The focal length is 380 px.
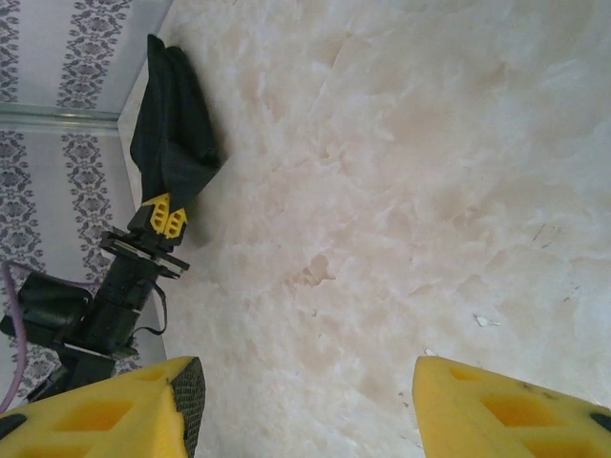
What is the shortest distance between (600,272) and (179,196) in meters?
0.434

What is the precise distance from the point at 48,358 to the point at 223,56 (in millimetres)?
612

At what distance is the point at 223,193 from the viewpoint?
0.483 meters

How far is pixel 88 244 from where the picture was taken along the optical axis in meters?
0.756

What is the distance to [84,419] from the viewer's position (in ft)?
0.230

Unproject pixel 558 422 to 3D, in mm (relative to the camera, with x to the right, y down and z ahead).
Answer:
(42, 31, 62)

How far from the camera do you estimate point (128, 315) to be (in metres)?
0.441

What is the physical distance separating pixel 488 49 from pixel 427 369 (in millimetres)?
212

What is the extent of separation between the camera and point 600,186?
187 mm

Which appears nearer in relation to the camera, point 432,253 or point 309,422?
point 432,253

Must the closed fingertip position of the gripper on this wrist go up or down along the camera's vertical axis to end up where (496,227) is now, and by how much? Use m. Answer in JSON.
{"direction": "up", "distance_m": 0.039}

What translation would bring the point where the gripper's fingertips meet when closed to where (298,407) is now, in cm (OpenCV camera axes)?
(-0.9, 15.8, 31.9)

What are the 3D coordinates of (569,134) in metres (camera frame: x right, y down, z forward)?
(0.138, -0.052, 0.194)

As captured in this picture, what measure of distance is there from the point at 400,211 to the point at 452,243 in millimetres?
47

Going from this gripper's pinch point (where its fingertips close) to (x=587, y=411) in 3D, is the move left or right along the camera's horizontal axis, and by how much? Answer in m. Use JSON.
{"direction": "right", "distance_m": 0.048}

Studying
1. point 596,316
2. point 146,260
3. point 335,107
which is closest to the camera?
point 596,316

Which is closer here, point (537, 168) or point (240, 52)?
point (537, 168)

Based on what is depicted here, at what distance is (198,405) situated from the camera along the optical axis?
0.092m

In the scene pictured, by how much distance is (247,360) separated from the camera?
0.487m

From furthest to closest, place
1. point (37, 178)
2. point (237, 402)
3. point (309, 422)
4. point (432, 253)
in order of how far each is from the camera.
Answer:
1. point (37, 178)
2. point (237, 402)
3. point (309, 422)
4. point (432, 253)

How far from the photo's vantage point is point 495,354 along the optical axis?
238mm

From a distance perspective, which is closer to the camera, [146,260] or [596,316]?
[596,316]

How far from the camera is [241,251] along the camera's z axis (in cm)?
46.7

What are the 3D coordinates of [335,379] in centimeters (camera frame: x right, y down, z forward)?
(2.9, 14.0, 35.9)

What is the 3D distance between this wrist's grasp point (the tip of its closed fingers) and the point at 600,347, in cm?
18.6

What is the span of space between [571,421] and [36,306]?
46.4 cm

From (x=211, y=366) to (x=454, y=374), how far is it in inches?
21.94
